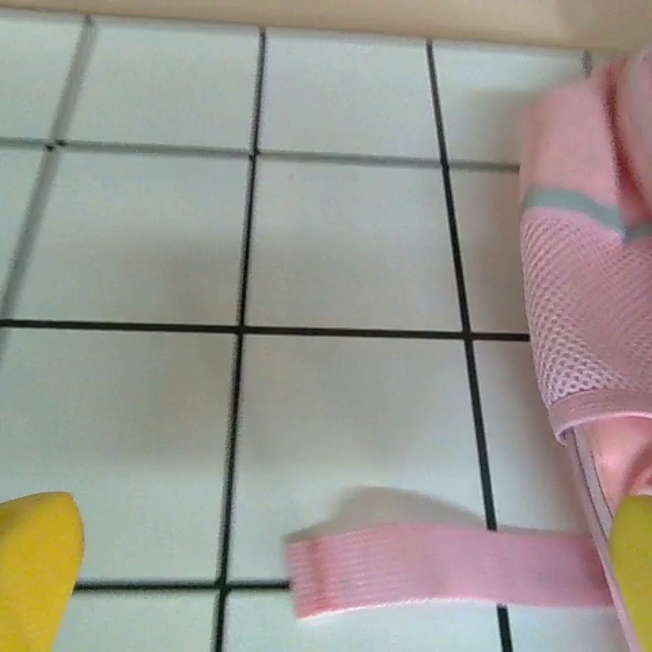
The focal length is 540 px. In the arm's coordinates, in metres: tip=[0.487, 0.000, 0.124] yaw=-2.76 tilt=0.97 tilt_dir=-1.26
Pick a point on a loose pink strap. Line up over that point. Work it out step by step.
Loose pink strap: at (436, 565)
Spot straight below the gripper: (311, 575)
Gap right in the picture ≈ 0.046 m
Gap up in the picture ≈ 0.004 m
Picture right, in the arm's axes = (cos(yaw), sin(yaw)) = (cos(-2.76), sin(-2.76)) = (-0.928, -0.372)
Picture up, in the arm's axes = (-sin(yaw), cos(yaw)) = (0.372, -0.928)
Move = gap right × picture right + gap up × picture up = 0.046 × (-0.928, -0.372) + 0.004 × (0.372, -0.928) = (-0.041, -0.021) m
Target = tip + move = (0.487, 0.000) + (-0.041, -0.021) = (0.446, -0.021) m
Distance to move = √((-0.041)² + (-0.021)²) = 0.046 m
Lined up before moving (within 0.02 m)? 0.046 ≥ 0.02, so no
